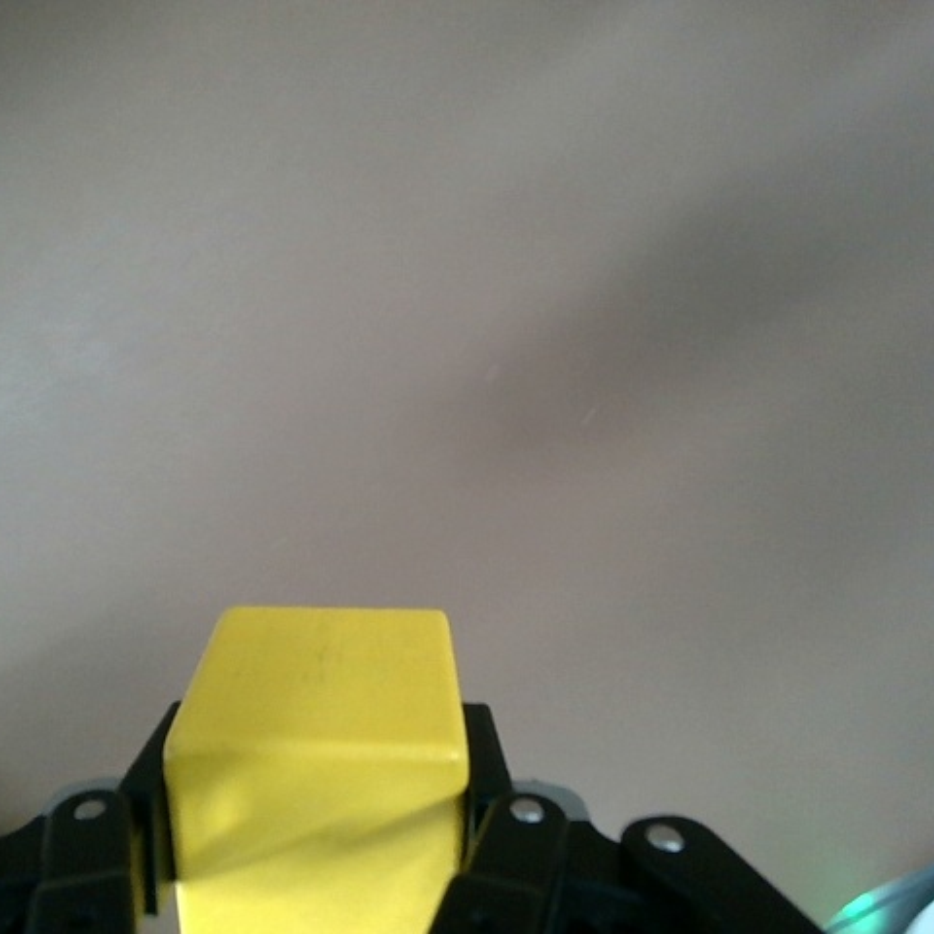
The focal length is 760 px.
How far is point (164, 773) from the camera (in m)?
0.126
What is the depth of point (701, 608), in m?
0.512
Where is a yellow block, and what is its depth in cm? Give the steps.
Location: (316, 767)
Endpoints: (166, 770), (467, 770)
Size in the image = 467 − 166 = 301 px
Real size ≈ 4.9 cm
Distance = focal length × real size ÷ size in the image = 760 × 4.9 ÷ 301 = 12.4 cm
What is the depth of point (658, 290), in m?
0.449
